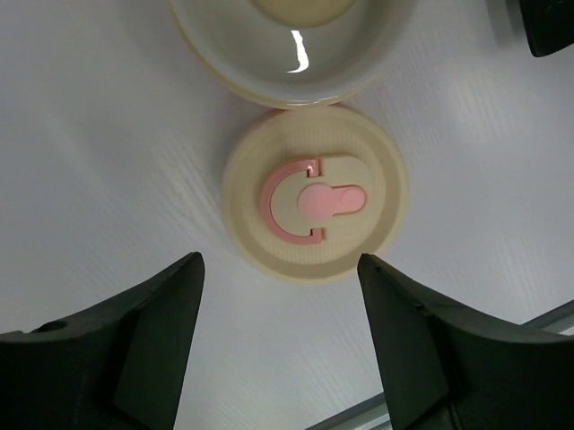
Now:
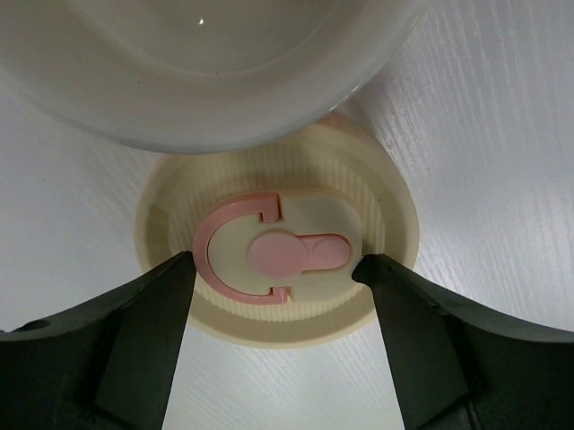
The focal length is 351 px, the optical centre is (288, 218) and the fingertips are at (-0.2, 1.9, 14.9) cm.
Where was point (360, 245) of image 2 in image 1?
[370, 194]
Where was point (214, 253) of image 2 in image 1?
[275, 202]
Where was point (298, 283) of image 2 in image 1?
[330, 224]
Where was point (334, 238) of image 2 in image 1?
[355, 188]
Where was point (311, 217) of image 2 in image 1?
[341, 172]
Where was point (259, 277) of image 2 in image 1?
[304, 220]
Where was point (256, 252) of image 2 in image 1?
[304, 199]
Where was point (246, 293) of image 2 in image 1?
[294, 234]
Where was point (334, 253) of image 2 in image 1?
[355, 199]
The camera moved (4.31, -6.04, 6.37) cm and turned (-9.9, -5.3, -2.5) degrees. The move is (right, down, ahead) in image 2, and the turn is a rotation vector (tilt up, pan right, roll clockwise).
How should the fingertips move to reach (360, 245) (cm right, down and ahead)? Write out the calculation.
Same point in image 1: (370, 194)
Lens distortion: small
Corrected for the turn = (370, 194) rotated by (9.9, 5.3, 2.5) degrees = (410, 135)
Disparity in y = 135 - 245 = -110 px
Pixels from centre = 135 - 218 = -83 px
Depth = (focal length * move down - pixels from centre * move ahead) / disparity = (351 * (-6.04) - (-83) * 6.37) / (-110) = (-2120.04 - (-528.71)) / (-110) = -1591.33 / (-110) = 14.5 cm
Right of the camera = (x - centre x) * depth / focal length = (360 - 288) * 14.5 / 351 = 3.0 cm
Down from the camera = (y - centre y) * depth / focal length = (245 - 218) * 14.5 / 351 = 1.1 cm
From the fingertips = (right, down, depth) - fingertips = (3.0, 1.1, 14.5) - (-0.2, 1.9, 14.9) = (3.2, -0.8, -0.4) cm
Would the fingertips close on that exact spot? maybe
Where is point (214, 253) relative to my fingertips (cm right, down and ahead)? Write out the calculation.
Same point in image 1: (275, 202)
Lens distortion: small
Corrected for the turn = (275, 202) rotated by (9.9, 5.3, 2.5) degrees = (310, 140)
Disparity in y = 140 - 253 = -113 px
Pixels from centre = 140 - 218 = -78 px
Depth = (focal length * move down - pixels from centre * move ahead) / disparity = (351 * (-6.04) - (-78) * 6.37) / (-113) = (-2120.04 - (-496.86)) / (-113) = -1623.18 / (-113) = 14.4 cm
Right of the camera = (x - centre x) * depth / focal length = (214 - 288) * 14.4 / 351 = -3.0 cm
Down from the camera = (y - centre y) * depth / focal length = (253 - 218) * 14.4 / 351 = 1.4 cm
From the fingertips = (right, down, depth) - fingertips = (-3.0, 1.4, 14.4) - (-0.2, 1.9, 14.9) = (-2.8, -0.5, -0.5) cm
Would the fingertips close on that exact spot? maybe
